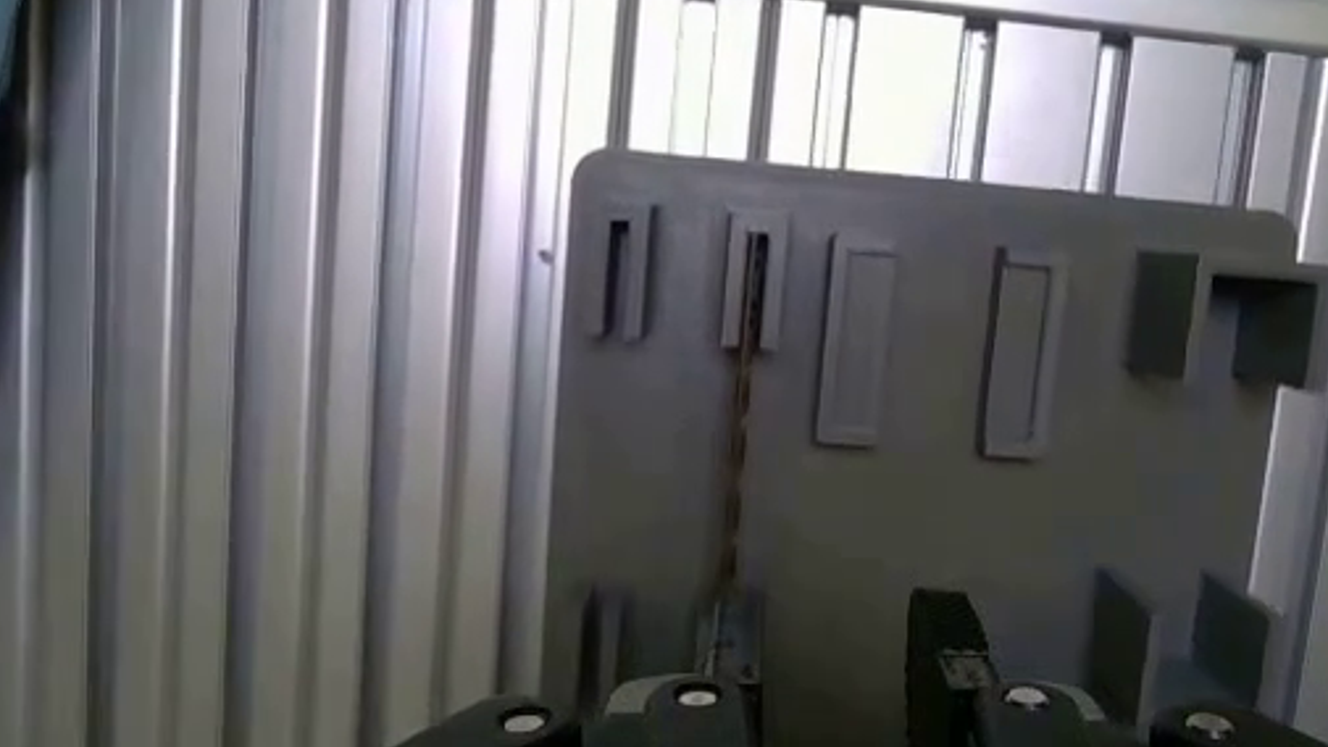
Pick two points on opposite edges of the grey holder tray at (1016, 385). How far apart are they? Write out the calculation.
Physical size: about 20.5 cm
Edges: (554, 505), (1248, 565)
Apparent size = sqrt((1248 - 554)^2 + (565 - 505)^2) = 697 px
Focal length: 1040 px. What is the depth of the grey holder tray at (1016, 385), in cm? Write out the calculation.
Distance = focal length * physical size / apparent size = 1040 * 20.5 / 697 = 30.6 cm
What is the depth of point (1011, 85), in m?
0.29
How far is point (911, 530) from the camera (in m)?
0.30
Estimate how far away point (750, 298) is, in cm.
27.9
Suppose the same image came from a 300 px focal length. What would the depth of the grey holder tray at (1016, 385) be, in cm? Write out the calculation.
Distance = focal length * physical size / apparent size = 300 * 20.5 / 697 = 8.8 cm
